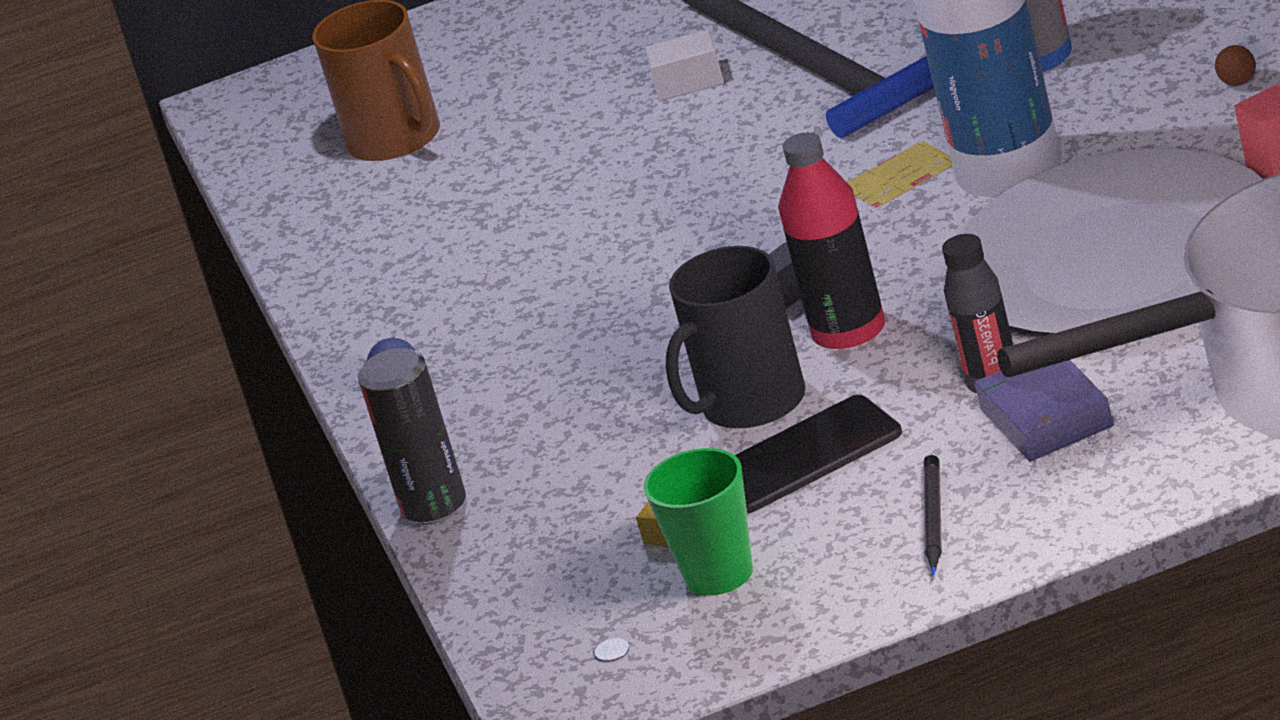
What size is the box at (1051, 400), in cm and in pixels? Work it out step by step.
Real size: about 7.9 cm
Opposite edges: (995, 424), (1092, 383)
Size in the image = sqrt((1092 - 995)^2 + (424 - 383)^2) = 105 px
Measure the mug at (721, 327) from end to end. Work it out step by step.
Real size: about 13.9 cm
Opposite edges: (702, 253), (747, 427)
Size in the image = sqrt((747 - 702)^2 + (427 - 253)^2) = 180 px
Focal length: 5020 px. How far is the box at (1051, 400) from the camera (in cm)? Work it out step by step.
Distance from the camera = focal length * real size / size in the image = 5020 * 7.9 / 105 = 377.7 cm
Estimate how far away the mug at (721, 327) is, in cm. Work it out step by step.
Distance from the camera = focal length * real size / size in the image = 5020 * 13.9 / 180 = 387.7 cm
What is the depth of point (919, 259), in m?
4.01
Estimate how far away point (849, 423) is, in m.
3.83
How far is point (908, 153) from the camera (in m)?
4.15
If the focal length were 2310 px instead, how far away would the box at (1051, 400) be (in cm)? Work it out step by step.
Distance from the camera = focal length * real size / size in the image = 2310 * 7.9 / 105 = 173.8 cm
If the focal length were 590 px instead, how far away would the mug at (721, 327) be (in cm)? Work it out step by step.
Distance from the camera = focal length * real size / size in the image = 590 * 13.9 / 180 = 45.6 cm
